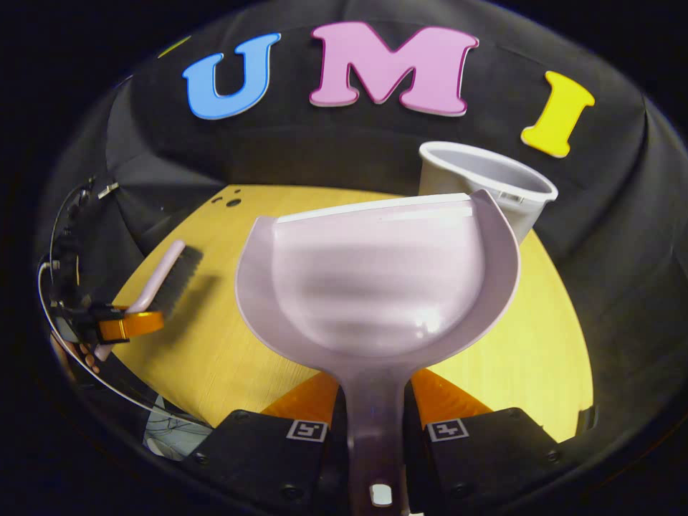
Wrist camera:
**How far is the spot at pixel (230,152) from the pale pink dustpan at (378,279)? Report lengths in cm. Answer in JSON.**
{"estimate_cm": 69.8}

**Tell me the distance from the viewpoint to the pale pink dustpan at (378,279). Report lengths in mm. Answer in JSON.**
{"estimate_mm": 169}

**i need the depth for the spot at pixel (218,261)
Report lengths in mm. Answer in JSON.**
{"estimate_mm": 510}

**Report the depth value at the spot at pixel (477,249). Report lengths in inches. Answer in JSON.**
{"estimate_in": 6.0}

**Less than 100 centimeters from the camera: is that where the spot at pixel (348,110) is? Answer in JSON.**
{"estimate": true}

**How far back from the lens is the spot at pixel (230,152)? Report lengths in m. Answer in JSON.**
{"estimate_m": 0.590}

